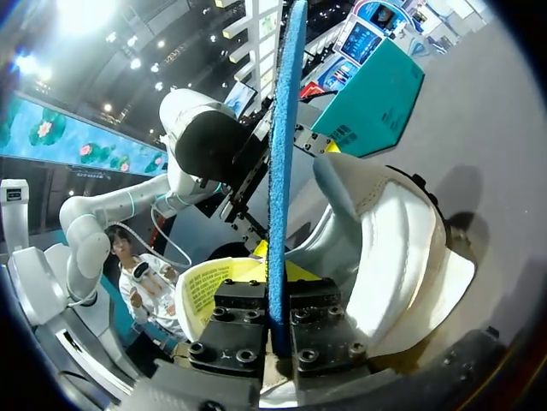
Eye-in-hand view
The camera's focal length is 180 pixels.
Camera-to-pixel (x=162, y=158) range? Measure in m. Just the number.

5.84

From the camera, how far is pixel (x=311, y=52)? Measure in m. Just the number.

6.36

Does pixel (x=245, y=212) appear closer to the camera than pixel (x=175, y=185) in this picture?

Yes

Quick one: depth of pixel (x=188, y=84)? Measure in m. Just the number.

4.82

Range to pixel (x=199, y=79)? Measure in m. Just the number.

5.00

Please give distance of pixel (x=311, y=52) from pixel (x=245, y=212). Measure in m. Just the number.

9.27

Looking at this photo, what's the depth of pixel (x=200, y=115)? Measure in m. Just the number.

0.13

What's the length of the vector from pixel (x=162, y=158) to pixel (x=199, y=79)? Measure in m. Just the number.

3.26

